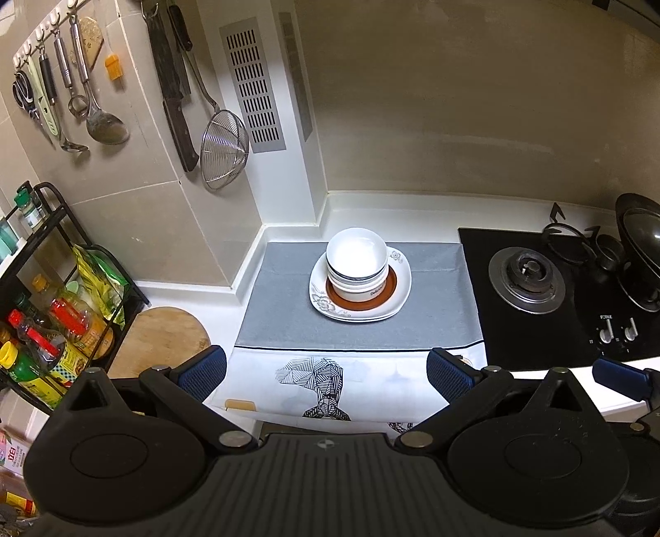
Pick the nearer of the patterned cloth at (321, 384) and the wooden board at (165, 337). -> The patterned cloth.
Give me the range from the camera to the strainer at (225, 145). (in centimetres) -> ~50.7 centimetres.
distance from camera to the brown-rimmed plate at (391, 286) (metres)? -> ~0.636 metres.
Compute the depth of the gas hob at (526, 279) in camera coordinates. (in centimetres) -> ~57.6 centimetres.
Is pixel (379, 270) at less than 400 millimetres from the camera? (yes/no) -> No.
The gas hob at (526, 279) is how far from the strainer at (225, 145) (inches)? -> ~26.5 inches.
